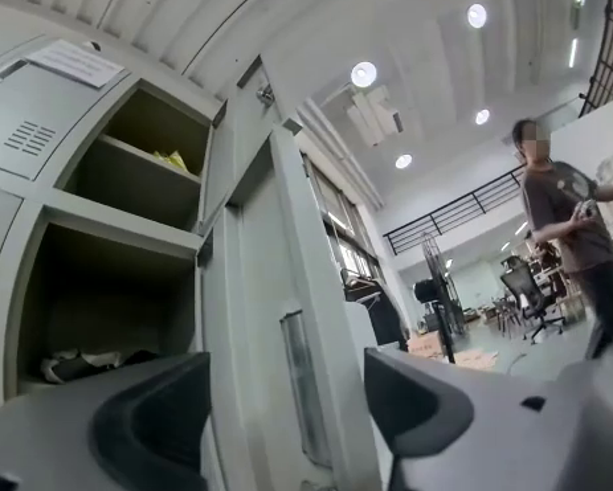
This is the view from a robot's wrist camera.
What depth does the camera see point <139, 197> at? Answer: Maybe 1.3 feet.
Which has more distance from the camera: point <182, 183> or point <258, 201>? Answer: point <182, 183>
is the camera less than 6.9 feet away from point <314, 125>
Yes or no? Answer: No.
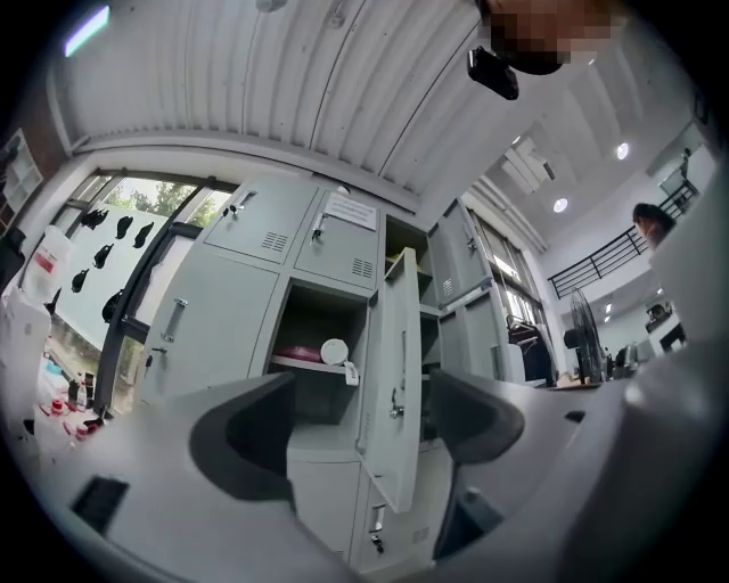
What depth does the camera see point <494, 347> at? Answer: Maybe 1.2 feet.
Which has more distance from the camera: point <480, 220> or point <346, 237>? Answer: point <480, 220>
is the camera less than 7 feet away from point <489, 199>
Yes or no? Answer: No.
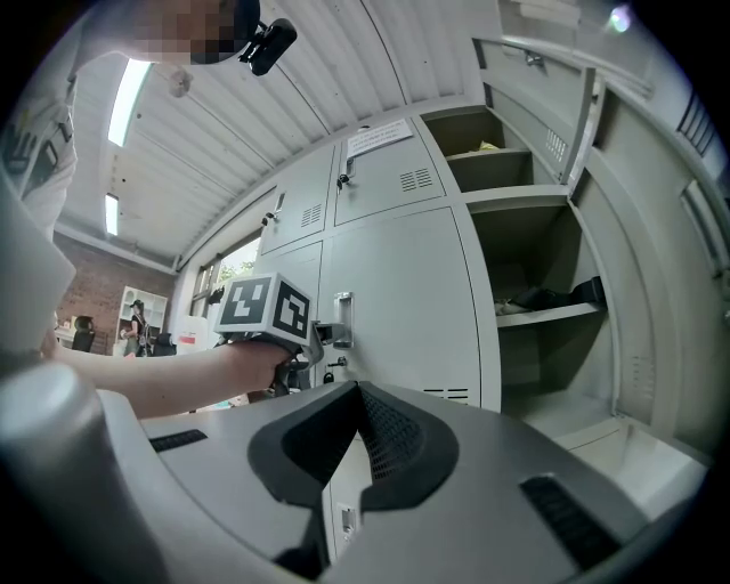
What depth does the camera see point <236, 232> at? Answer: Maybe 6.7 feet.
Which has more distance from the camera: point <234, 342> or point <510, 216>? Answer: point <510, 216>
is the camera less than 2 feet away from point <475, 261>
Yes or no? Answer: Yes.
